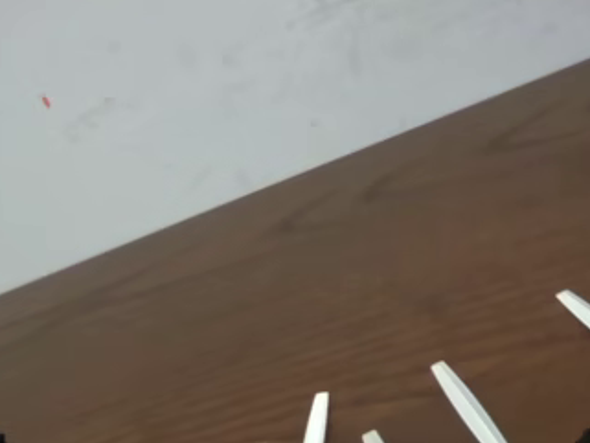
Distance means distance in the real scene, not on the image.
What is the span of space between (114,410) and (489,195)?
31.3 cm

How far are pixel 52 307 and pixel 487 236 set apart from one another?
16.19 inches

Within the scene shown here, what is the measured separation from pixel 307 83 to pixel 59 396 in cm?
34.5

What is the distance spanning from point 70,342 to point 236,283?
154 mm

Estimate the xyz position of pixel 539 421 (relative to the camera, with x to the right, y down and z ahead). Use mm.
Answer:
(114, 93, 274)

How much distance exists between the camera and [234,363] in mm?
396

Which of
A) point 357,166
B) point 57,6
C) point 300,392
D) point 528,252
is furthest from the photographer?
point 357,166

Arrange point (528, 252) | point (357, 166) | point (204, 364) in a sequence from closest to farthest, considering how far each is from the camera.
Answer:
1. point (528, 252)
2. point (204, 364)
3. point (357, 166)

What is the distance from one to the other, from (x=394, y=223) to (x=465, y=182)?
68 mm

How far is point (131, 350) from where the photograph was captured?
1.502ft

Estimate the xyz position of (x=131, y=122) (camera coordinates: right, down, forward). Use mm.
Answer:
(-155, -93, 568)

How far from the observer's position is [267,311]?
43.3 cm

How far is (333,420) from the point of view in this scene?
0.321 metres

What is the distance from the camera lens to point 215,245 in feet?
1.820

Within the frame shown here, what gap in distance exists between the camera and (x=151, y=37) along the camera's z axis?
53.6 cm

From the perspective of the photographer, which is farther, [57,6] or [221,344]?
[57,6]

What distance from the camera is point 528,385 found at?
11.55 inches

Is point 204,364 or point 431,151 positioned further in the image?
point 431,151

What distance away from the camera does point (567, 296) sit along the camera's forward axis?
1.096 feet

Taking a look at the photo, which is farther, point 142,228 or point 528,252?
point 142,228

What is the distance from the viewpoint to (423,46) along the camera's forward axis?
0.559m

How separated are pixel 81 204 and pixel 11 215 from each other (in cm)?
7.3

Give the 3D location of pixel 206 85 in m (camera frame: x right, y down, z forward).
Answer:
(-0.082, -0.125, 0.558)
